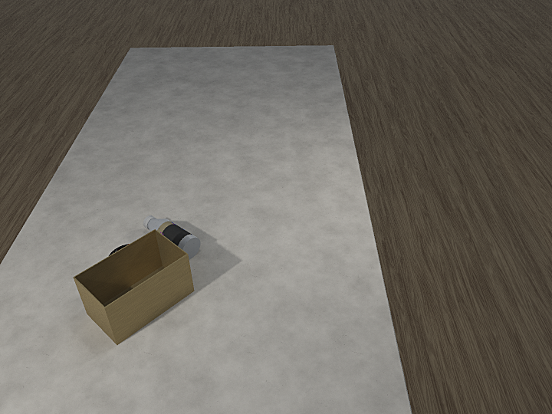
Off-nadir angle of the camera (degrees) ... 51
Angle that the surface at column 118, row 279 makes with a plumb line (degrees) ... 0
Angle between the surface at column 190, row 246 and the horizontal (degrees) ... 90
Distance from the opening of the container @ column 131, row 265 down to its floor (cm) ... 10.0
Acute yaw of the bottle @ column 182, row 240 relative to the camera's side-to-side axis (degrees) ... 40
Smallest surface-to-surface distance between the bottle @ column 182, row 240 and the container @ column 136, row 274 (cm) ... 3.0
